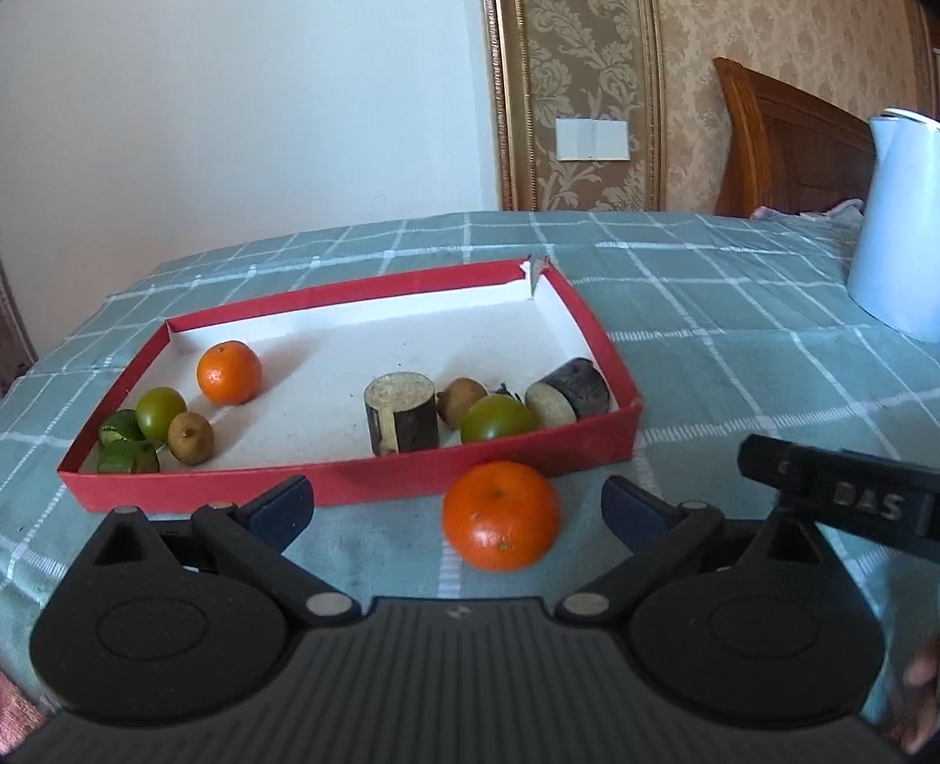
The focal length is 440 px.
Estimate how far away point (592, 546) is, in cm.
16.2
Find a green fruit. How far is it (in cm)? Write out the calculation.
Position in the image: (497, 415)
Endpoints: (462, 422), (529, 410)
Apparent size = sqrt((529 - 462)**2 + (422 - 410)**2) = 68 px
Real size ~ 3.0 cm
Depth = focal length * real size / apparent size = 440 * 3.0 / 68 = 19.4 cm
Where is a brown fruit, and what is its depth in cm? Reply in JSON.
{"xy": [191, 439], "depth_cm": 20.2}
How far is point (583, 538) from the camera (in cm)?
16.6
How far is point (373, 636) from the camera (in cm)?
5.3
